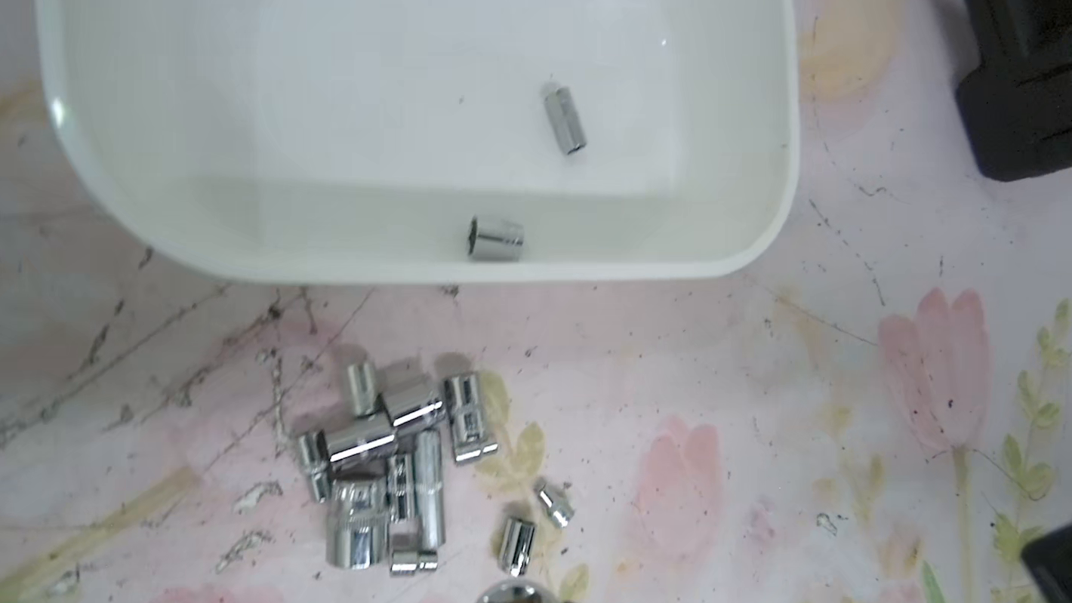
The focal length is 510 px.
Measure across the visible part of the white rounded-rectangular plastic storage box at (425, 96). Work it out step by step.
Real size ≈ 23.8 cm
Opposite edges: (47, 96), (796, 96)
Size in the image = 796 - 47 = 749 px
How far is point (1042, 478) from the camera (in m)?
0.35
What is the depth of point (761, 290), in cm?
27.2
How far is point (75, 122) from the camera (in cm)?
12.3
